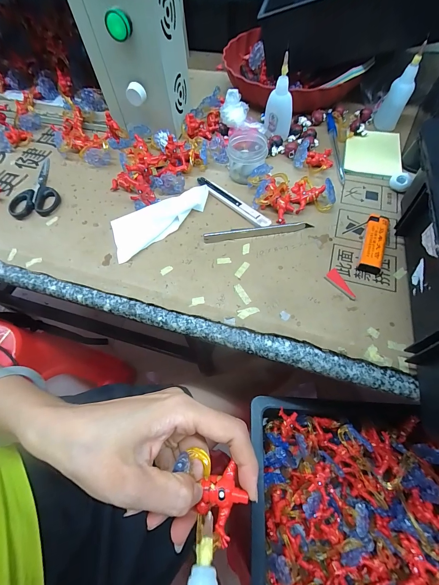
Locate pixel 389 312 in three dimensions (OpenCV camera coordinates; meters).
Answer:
(0.174, 0.021, 0.274)

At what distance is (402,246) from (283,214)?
144 mm

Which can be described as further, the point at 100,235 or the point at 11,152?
the point at 11,152

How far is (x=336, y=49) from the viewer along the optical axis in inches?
16.03

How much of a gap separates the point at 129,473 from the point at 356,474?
352 mm

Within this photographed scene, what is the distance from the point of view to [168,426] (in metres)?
0.168

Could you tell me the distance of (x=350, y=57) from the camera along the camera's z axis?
16.45 inches

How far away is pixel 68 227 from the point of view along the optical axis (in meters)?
0.360

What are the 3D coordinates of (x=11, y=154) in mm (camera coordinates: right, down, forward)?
(-354, -234, 454)

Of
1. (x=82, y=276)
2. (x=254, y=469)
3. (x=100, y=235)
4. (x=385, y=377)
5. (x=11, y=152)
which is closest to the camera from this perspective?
(x=254, y=469)

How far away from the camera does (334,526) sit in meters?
0.342

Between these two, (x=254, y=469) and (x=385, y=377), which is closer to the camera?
(x=254, y=469)

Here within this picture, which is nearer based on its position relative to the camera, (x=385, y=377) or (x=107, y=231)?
(x=385, y=377)

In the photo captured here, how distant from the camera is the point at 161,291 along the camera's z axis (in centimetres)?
30.1

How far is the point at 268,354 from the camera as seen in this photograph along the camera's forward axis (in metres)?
0.272

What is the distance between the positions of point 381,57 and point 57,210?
541 millimetres

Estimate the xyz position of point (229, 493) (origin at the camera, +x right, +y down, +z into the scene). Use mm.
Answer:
(7, 130, 173)

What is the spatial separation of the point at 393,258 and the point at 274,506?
0.342 metres

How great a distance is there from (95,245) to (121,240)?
3.6 centimetres

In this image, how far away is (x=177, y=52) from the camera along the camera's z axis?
38.0 centimetres

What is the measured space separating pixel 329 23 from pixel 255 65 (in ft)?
0.480

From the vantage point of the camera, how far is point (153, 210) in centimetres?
34.9

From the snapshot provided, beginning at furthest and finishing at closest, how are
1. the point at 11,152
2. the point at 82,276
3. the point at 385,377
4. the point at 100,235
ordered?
the point at 11,152
the point at 100,235
the point at 82,276
the point at 385,377
